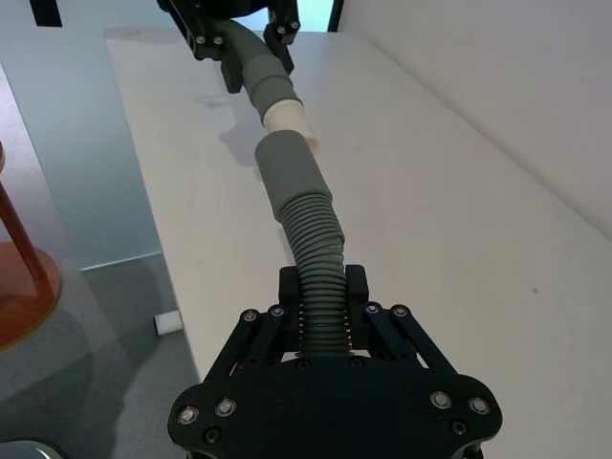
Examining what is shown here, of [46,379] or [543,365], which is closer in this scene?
[543,365]

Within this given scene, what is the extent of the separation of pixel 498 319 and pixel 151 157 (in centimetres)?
36.8

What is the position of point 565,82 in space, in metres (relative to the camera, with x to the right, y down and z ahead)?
(0.299, -0.169, 0.431)

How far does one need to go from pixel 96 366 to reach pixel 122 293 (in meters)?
0.265

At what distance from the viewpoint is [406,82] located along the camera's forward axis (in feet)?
2.122

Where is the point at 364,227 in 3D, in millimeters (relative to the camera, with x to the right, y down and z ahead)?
(57, -1, 374)

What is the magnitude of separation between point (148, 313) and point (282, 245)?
1.103m

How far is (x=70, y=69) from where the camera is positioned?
809mm

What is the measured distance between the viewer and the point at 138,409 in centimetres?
106.3

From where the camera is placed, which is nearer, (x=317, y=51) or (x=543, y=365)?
(x=543, y=365)

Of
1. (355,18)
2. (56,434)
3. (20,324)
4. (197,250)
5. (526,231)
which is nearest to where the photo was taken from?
(197,250)

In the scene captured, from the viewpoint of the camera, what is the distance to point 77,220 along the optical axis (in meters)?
1.168

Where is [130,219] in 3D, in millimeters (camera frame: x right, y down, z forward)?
(-585, -29, 1236)

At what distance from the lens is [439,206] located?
41.4 cm

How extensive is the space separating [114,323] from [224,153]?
3.493 ft

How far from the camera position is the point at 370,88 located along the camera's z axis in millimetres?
611

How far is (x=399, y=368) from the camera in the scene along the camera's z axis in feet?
0.393

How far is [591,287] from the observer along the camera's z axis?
1.144 feet

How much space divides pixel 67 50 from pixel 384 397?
3.119ft

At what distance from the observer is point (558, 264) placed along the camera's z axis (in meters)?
0.367

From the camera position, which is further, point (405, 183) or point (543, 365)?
point (405, 183)

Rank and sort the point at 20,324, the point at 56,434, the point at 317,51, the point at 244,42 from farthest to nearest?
the point at 20,324 → the point at 56,434 → the point at 317,51 → the point at 244,42

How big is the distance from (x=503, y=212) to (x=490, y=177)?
6.9cm
